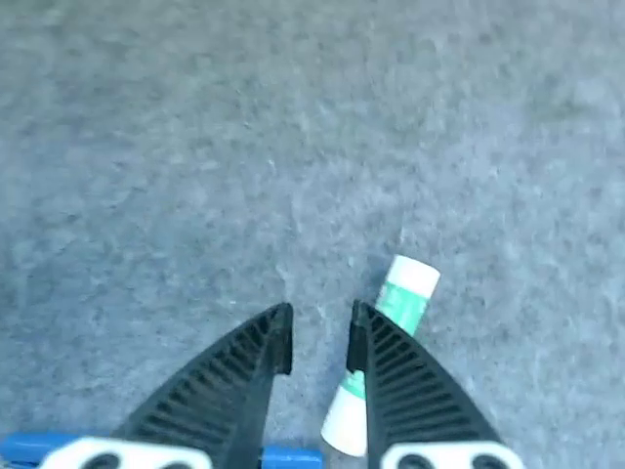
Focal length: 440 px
Is the gap between the camera and the spot at pixel 411,418 smaller than 5 inches? Return JSON.

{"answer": true}

Kindly provide the distance between the spot at pixel 275,444 and the spot at pixel 322,240. Measure in inches. Return JSON.

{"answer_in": 3.6}

How far back from the lens is the spot at pixel 386,158 (inches)? Return JSON.

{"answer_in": 8.0}

What's the z-distance of the spot at pixel 143,241 from the camera (inches)? Return JSON.

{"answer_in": 8.1}

How far off is the spot at pixel 143,241 from the spot at pixel 267,119 (inches)? Return JSON.

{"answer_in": 3.2}

Is the spot at pixel 267,119 less than 3 inches out from the lens? Return JSON.

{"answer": false}

Where along the depth axis is the spot at pixel 465,48, counting from the camera (inches)? Return JSON.

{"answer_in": 8.2}

need distance the spot at pixel 465,48 to the spot at pixel 386,158
Measure in inches. Return JSON.

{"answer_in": 2.6}

